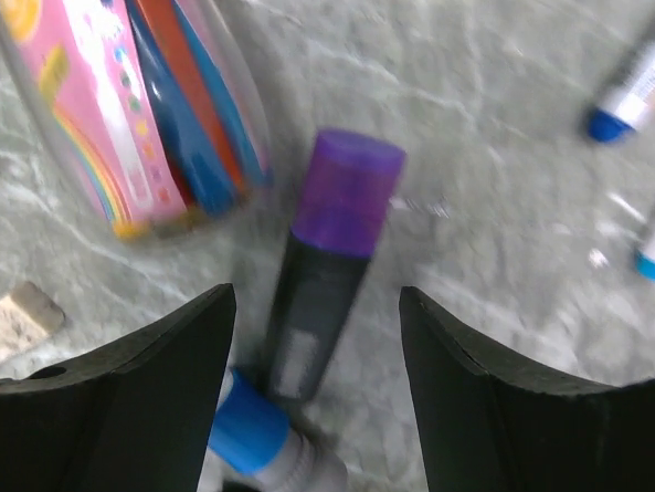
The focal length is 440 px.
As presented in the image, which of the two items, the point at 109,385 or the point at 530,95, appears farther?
the point at 530,95

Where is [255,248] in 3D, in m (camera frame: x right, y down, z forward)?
(-0.024, 0.001, 0.149)

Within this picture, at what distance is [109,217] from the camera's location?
3.76 inches

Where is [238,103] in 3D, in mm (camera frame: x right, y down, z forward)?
(-20, -32, 98)

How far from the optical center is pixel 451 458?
0.08 meters

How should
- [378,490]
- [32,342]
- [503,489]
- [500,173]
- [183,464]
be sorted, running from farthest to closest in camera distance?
[378,490] → [32,342] → [500,173] → [183,464] → [503,489]

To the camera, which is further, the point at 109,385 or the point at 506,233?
the point at 506,233

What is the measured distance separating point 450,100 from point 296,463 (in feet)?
0.47

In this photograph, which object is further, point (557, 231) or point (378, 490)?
point (378, 490)

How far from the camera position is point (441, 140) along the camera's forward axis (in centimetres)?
12.8

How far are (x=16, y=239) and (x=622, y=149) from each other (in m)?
0.20

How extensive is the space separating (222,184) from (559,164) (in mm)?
100

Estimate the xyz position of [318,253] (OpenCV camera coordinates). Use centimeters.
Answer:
(-0.3, 0.2, 13.0)

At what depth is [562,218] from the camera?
138mm

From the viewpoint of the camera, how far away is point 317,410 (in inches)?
7.31

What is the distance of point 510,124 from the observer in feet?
0.41

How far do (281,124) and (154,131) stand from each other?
0.05m

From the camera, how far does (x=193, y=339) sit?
0.354 ft

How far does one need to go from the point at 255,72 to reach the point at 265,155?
0.095ft

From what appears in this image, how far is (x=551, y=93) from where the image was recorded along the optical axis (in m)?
0.12

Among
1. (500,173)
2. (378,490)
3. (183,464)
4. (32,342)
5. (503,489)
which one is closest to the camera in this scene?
(503,489)

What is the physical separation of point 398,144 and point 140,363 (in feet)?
0.30

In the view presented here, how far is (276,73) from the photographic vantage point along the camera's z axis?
0.397 feet
